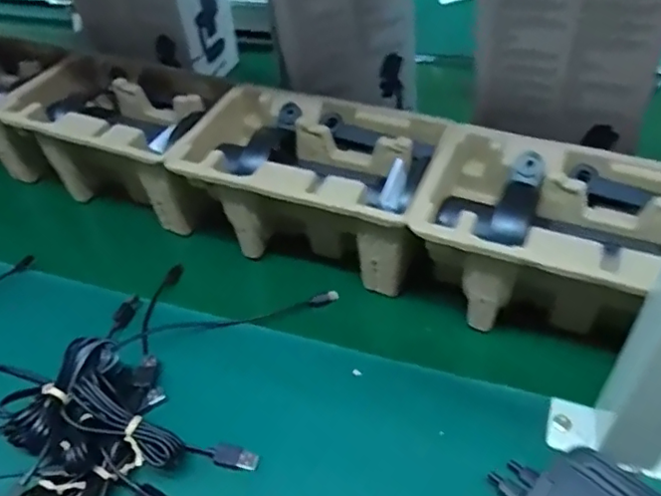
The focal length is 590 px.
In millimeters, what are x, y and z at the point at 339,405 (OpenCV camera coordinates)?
(7, 121, 450)

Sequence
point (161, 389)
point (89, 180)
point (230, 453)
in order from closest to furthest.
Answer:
point (230, 453) → point (161, 389) → point (89, 180)

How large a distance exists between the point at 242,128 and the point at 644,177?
0.375m

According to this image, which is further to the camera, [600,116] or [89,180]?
[89,180]

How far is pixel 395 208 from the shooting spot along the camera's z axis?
18.87 inches

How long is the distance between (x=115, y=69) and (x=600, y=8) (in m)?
0.485

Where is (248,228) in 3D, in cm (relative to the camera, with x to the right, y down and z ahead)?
(-7.5, -1.8, 53.2)

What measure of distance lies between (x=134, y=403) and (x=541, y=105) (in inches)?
17.07

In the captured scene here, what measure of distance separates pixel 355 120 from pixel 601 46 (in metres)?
0.218

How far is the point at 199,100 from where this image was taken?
589mm

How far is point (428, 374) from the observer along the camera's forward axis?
46.2 cm

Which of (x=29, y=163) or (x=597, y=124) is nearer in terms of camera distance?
(x=597, y=124)

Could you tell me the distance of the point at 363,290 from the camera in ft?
1.759

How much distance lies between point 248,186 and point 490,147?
0.685 ft

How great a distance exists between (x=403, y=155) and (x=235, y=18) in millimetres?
441

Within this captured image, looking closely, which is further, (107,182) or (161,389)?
(107,182)

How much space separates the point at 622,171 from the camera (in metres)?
0.466

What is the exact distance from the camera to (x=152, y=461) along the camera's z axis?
15.75 inches

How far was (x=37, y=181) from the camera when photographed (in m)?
0.688

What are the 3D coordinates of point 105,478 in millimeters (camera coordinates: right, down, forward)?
(-154, 157, 399)

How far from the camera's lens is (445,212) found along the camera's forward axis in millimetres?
475

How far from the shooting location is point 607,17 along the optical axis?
473 millimetres

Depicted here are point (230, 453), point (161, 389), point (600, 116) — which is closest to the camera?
point (230, 453)
